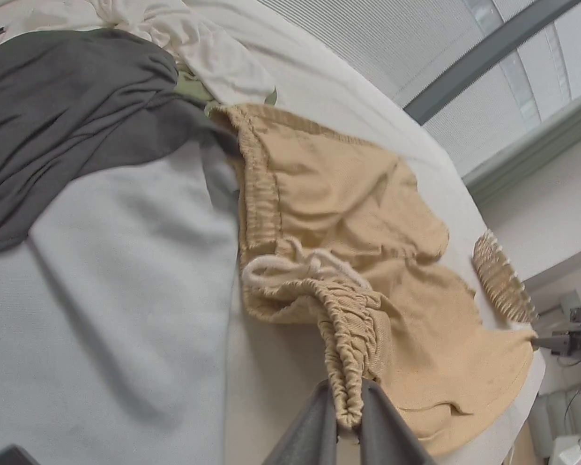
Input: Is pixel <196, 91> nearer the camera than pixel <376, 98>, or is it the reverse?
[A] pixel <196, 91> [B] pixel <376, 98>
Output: [A]
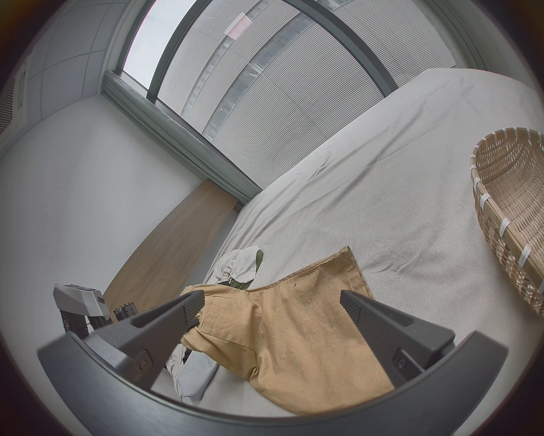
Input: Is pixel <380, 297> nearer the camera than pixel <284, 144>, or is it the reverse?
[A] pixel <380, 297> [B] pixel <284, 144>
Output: [A]
